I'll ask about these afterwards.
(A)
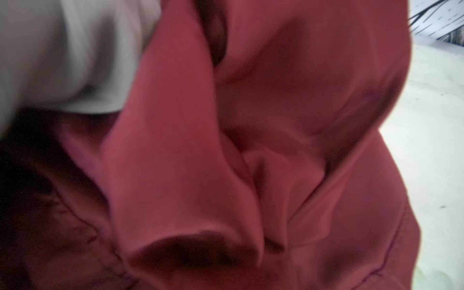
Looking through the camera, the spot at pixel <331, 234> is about 9.4 cm away.
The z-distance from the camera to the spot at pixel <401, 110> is 12.6 cm.
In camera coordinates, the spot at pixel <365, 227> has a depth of 9.2 cm.
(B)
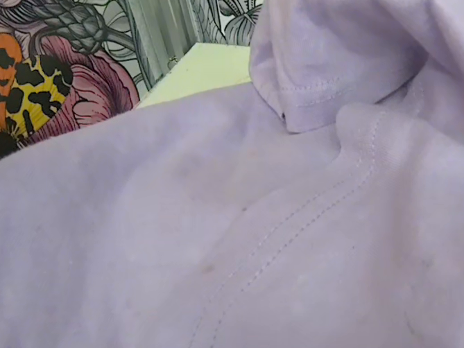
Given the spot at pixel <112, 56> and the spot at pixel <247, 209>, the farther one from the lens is the spot at pixel <112, 56>.
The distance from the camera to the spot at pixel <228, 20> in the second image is 50.1 cm.
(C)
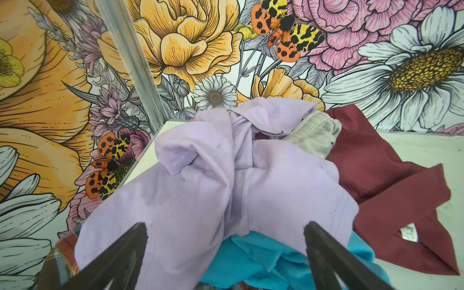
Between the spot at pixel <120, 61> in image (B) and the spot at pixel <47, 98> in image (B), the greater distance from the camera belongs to the spot at pixel <120, 61> in image (B).
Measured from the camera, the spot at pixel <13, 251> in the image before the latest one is 15.7 cm away.
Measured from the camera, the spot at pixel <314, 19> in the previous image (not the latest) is 16.8 cm away.
